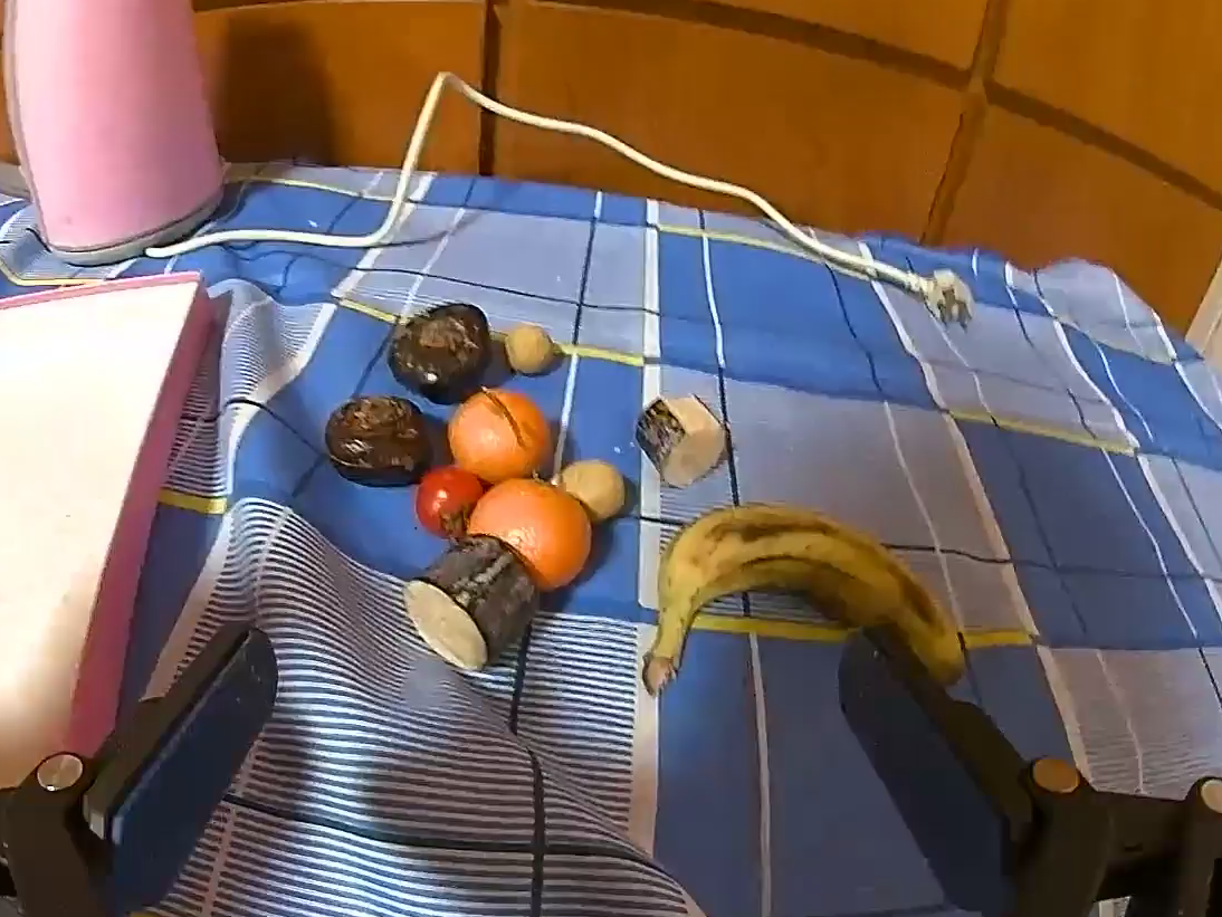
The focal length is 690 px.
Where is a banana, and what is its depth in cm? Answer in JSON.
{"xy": [753, 547], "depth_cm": 23.3}
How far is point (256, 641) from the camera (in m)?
0.098
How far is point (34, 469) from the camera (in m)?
0.237
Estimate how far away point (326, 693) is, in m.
0.167
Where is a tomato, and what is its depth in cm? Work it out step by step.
Position in the image: (449, 492)
Opposite edges: (428, 531), (461, 468)
Span in pixels = sqrt((461 - 428)^2 + (531 - 468)^2) = 71 px
Actual span ≈ 2.5 cm
Depth = focal length * actual span / span in pixels = 690 * 2.5 / 71 = 24.3 cm
